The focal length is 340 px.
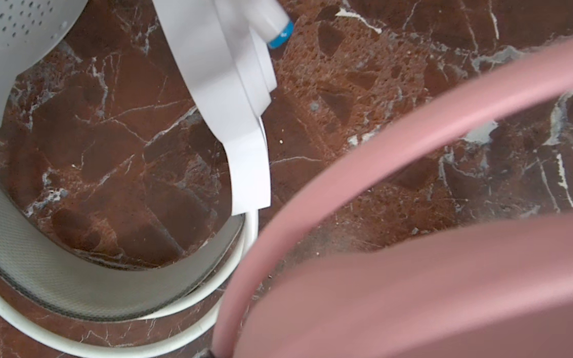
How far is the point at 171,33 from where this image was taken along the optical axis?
10.6 cm

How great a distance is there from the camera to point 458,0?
0.696ft

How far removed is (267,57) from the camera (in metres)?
0.13

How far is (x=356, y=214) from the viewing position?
22.4 cm

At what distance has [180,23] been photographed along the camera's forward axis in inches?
4.14

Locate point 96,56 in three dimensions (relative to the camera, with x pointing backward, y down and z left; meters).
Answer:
(-0.194, -0.071, 0.117)

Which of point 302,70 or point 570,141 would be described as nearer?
point 302,70

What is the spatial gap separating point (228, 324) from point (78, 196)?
176 mm

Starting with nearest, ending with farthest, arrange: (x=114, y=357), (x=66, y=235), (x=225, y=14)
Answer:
(x=225, y=14), (x=114, y=357), (x=66, y=235)

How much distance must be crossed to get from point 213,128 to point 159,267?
125 millimetres

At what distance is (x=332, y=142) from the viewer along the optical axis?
0.22m

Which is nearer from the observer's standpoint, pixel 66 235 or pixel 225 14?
pixel 225 14

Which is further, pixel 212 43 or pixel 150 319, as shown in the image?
pixel 150 319

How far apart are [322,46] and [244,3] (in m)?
0.11

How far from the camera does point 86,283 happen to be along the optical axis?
18.7 cm

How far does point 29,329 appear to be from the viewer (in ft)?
0.57

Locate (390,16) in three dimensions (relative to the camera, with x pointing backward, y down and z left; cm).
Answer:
(-20.9, -8.5, -5.5)

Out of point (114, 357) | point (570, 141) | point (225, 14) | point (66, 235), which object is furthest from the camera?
point (570, 141)

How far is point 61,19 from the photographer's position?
17.3 centimetres

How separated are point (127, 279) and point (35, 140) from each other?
10.4cm

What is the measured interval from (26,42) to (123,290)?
13.8 cm

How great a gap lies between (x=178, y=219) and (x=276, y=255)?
15.8 centimetres

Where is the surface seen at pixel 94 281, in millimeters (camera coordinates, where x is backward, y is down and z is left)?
(-192, 59, 117)
